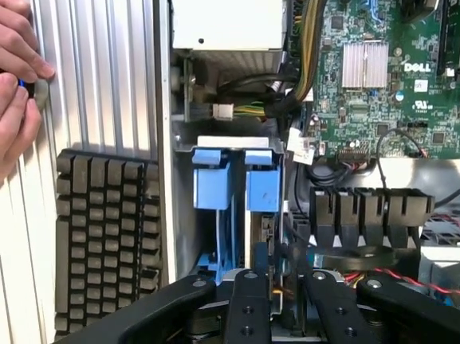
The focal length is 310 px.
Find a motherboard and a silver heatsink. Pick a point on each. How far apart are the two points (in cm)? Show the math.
Motherboard: pixel (388, 73), depth ~ 31.6 cm
Silver heatsink: pixel (365, 59), depth ~ 30.9 cm
Offset across the image ~ 2.9 cm
Depth offset = 31.6 - 30.9 = 0.7 cm
Total distance = sqrt(offset across the image**2 + depth offset**2) = sqrt(2.9**2 + 0.7**2) = 3.0 cm
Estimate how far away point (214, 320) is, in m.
0.097
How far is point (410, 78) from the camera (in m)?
0.317
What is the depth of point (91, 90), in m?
0.356
